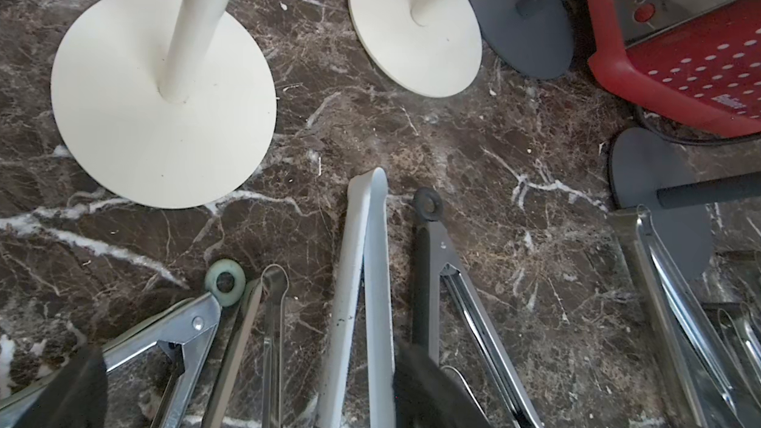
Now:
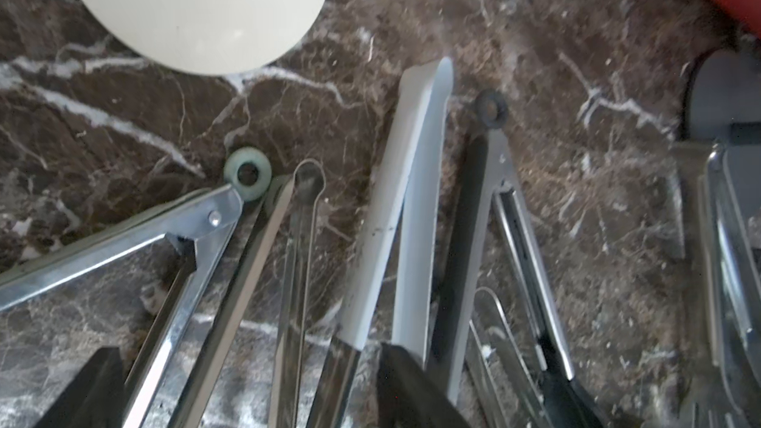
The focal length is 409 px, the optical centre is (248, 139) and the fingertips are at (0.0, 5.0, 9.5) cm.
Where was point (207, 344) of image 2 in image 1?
out of view
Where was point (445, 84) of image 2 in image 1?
[381, 189]
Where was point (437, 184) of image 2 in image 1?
[387, 273]
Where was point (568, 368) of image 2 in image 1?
out of view
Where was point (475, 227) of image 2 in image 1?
[429, 309]
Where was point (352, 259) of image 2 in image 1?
[324, 351]
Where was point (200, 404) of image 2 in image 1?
out of view
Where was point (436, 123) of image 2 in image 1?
[378, 222]
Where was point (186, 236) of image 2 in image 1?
[174, 342]
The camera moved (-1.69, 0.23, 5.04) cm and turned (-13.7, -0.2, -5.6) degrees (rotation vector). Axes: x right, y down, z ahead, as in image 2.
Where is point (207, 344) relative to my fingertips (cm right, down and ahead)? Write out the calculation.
In image 1: out of view, so can't triangulate
Estimated depth: about 17.1 cm
Right of the camera: about -1.7 cm
Down from the camera: about 8.0 cm
Offset = (right, down, depth) - fingertips = (-1.7, 8.0, 17.1) - (0.0, 5.0, 9.5) = (-1.7, 3.0, 7.6) cm
Between the fingers? no
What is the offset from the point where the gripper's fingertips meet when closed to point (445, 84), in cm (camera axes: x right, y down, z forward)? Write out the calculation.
In image 1: (381, 189)
Lens distortion: small
With the camera's turn undone = (381, 189) rotated by (13.7, 0.2, 5.6) degrees = (381, 104)
Shift in x = 381 - 445 = -64 px
Pixels from centre = 381 - 248 = 133 px
Depth = (focal length * move right - pixels from centre * move ahead) / shift = (409 * (-1.69) - 133 * 5.04) / (-64) = (-691.21 - 670.32) / (-64) = -1361.53 / (-64) = 21.3 cm
Right of the camera: about 10.2 cm
Down from the camera: about -2.6 cm
Offset = (right, down, depth) - fingertips = (10.2, -2.6, 21.3) - (0.0, 5.0, 9.5) = (10.2, -7.6, 11.8) cm
Between the fingers? no
